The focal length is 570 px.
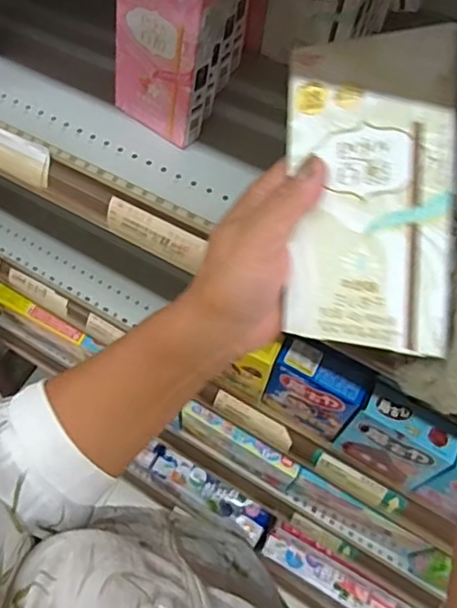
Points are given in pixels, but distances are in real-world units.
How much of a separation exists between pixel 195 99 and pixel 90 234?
50.6 cm

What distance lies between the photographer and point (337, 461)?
696mm

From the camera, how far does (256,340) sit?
341 millimetres

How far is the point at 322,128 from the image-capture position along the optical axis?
315 mm

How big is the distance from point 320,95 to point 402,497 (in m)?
0.504

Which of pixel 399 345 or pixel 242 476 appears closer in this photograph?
pixel 399 345

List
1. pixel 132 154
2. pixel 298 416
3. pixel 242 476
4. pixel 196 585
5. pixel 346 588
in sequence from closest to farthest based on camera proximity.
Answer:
pixel 196 585 < pixel 132 154 < pixel 298 416 < pixel 242 476 < pixel 346 588

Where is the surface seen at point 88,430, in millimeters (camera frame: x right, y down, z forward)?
(-84, 72, 340)

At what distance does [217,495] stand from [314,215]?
91.7cm

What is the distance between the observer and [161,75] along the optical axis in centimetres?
44.6

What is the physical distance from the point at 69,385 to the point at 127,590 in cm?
11.2

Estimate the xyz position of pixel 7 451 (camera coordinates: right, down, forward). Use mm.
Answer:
(-133, 86, 342)

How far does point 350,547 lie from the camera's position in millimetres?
952

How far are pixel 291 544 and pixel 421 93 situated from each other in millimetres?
980

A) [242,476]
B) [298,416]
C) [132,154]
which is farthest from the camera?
[242,476]

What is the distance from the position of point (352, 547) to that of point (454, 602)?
23.76 inches

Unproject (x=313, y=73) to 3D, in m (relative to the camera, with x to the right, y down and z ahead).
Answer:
(0.046, -0.129, 0.311)

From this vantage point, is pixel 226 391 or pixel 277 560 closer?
pixel 226 391

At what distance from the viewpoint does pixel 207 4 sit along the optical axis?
38.1 cm

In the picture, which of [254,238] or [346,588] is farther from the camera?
[346,588]

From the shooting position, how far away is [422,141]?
0.951 ft

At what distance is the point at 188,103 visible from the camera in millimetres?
450

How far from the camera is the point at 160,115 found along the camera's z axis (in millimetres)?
474
